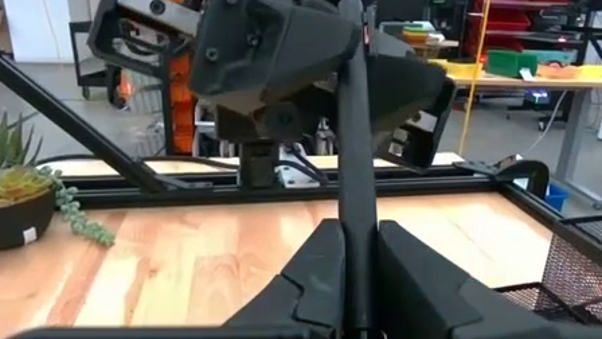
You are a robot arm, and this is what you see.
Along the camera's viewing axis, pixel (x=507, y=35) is 399.1 centimetres out.
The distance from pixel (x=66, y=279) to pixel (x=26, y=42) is 537.2 centimetres.
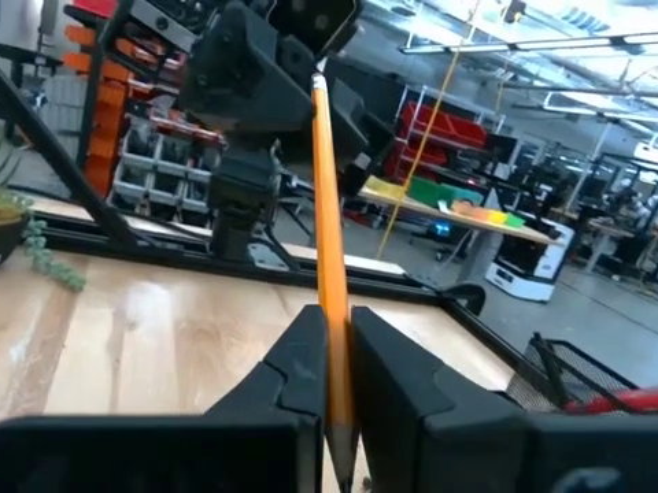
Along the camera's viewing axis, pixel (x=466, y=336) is 66.6 centimetres out.
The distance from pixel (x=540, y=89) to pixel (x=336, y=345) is 592.8 centimetres.
